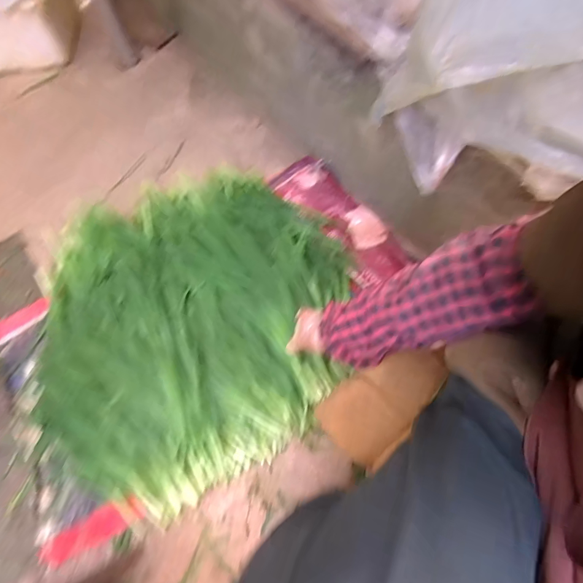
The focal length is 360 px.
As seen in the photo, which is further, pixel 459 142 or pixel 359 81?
pixel 359 81

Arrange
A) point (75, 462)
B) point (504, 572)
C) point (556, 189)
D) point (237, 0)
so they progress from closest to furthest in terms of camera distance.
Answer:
point (504, 572) < point (556, 189) < point (75, 462) < point (237, 0)

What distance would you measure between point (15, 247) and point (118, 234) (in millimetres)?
368

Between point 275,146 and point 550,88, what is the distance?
684 mm

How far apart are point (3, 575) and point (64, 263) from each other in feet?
1.844

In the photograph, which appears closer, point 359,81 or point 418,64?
point 418,64

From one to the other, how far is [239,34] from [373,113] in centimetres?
45.6

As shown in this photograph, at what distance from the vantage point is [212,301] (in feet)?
2.213

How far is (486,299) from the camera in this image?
1.250 ft

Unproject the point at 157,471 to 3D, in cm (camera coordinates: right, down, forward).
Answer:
(-23.6, 31.5, 64.1)

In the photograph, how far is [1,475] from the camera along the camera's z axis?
757 millimetres

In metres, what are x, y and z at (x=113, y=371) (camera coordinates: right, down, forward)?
(-0.310, 0.140, 0.636)

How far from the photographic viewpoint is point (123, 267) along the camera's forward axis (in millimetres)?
692

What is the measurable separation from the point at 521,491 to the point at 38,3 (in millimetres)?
1616

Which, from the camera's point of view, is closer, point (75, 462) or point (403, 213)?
point (75, 462)

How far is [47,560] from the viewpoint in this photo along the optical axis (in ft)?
2.053

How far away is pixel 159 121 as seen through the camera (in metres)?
1.084

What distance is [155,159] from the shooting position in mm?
1059

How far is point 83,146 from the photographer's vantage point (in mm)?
1111

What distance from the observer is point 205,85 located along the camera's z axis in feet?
3.706

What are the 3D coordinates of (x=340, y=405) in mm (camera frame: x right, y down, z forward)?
(71, 165, 529)

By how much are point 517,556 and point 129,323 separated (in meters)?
0.612

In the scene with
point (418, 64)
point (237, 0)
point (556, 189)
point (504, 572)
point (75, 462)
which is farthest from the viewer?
point (237, 0)
